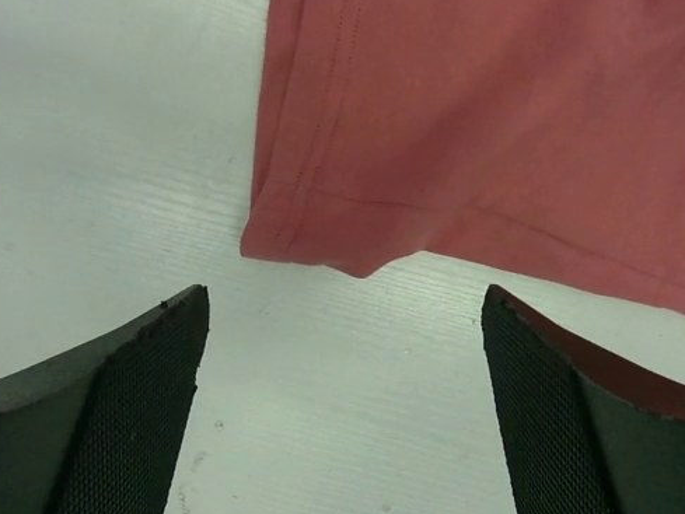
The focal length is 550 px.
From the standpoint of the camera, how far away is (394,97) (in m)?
0.213

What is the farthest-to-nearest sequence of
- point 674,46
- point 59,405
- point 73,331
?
point 73,331 > point 674,46 > point 59,405

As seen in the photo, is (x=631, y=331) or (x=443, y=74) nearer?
(x=443, y=74)

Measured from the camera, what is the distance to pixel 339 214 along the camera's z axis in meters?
0.224

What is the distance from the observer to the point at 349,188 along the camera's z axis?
0.223 metres

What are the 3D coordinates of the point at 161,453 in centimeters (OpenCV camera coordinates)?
(-3.6, 3.9, 11.2)

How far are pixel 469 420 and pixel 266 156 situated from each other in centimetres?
15.5

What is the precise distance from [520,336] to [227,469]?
195mm

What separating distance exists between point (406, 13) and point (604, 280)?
14.4 cm

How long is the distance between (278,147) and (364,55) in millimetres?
50

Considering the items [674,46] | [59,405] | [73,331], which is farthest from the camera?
[73,331]

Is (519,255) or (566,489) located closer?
(566,489)

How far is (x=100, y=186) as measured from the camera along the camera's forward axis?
0.223 metres

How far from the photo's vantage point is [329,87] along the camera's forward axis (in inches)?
8.32

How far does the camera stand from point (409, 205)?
0.226 metres

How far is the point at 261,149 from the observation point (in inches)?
8.63

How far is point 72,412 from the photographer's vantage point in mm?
79

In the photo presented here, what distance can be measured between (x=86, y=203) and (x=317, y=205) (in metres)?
0.094

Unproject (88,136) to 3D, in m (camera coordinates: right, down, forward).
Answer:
(-0.100, -0.048, 0.217)

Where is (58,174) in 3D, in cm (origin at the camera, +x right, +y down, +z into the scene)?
(-11.4, -3.3, 22.1)

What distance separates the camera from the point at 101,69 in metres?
0.209

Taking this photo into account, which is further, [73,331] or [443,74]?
[73,331]

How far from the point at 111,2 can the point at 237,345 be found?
146 millimetres
